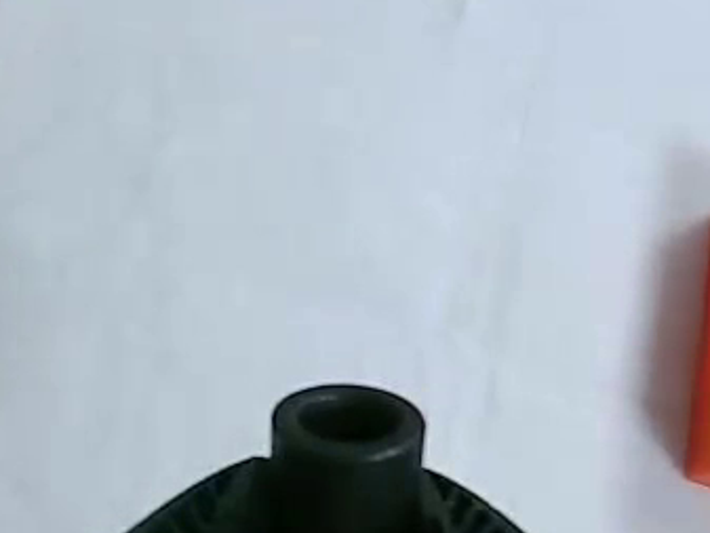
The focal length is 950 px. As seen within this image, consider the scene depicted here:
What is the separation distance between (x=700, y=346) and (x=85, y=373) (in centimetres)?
19.8

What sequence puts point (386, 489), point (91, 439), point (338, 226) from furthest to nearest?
point (338, 226) → point (91, 439) → point (386, 489)

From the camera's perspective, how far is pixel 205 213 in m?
0.284

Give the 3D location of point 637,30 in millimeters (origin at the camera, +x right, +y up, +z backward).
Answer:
(102, 84, -350)

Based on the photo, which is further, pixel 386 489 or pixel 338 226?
pixel 338 226

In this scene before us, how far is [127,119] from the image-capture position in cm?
28.7

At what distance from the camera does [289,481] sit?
11.9cm

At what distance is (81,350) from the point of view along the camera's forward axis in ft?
0.853

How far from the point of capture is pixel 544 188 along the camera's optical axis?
1.046ft

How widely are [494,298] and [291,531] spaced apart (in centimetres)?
18.9

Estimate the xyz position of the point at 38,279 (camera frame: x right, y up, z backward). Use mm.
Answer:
(-87, -4, -264)

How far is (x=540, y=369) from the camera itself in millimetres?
297

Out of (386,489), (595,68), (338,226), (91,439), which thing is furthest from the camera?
(595,68)

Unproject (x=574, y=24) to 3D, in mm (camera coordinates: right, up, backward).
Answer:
(77, 85, -344)

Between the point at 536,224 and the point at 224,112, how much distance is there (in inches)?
4.17

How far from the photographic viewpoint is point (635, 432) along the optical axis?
29.9 centimetres

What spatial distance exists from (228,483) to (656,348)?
0.723 ft

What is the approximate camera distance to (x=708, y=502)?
0.978 feet

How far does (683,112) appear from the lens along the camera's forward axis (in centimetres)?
34.4

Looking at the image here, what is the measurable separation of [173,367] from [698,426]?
0.547ft

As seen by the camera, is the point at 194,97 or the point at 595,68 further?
the point at 595,68

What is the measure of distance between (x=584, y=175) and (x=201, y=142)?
12.9 cm

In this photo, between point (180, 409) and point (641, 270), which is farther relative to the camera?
point (641, 270)
